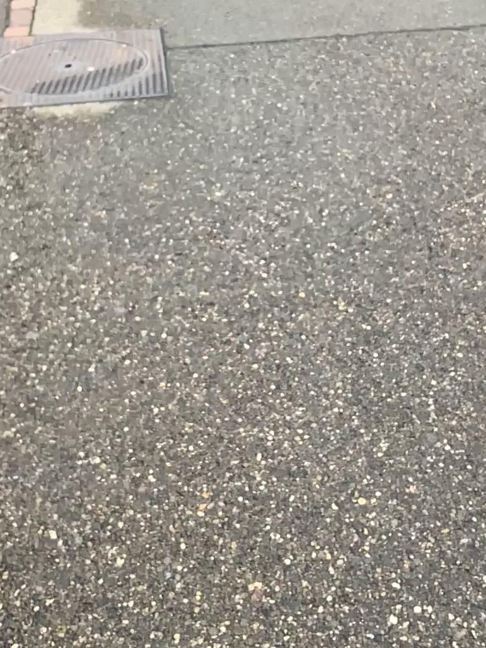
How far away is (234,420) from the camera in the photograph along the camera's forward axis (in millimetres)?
2323

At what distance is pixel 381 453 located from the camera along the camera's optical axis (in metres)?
2.22

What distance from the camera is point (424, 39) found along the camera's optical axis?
4.31 m

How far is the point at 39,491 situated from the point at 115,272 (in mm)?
849

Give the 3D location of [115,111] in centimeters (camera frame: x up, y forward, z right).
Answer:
(80, 378, -48)

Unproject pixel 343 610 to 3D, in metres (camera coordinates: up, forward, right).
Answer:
(-0.51, 1.88, 0.18)

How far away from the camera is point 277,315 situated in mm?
2658

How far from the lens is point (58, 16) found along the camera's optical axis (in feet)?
15.4

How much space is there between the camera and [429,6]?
4.62m

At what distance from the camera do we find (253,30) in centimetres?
447

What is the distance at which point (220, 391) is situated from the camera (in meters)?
2.41

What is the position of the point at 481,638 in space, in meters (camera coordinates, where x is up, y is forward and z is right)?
(-0.54, 1.83, 0.41)

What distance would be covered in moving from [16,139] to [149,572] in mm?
2076

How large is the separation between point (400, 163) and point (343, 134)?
0.94ft

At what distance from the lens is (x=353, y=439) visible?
7.43 feet

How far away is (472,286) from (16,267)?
1.27 meters

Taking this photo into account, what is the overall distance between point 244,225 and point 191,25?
1845 millimetres
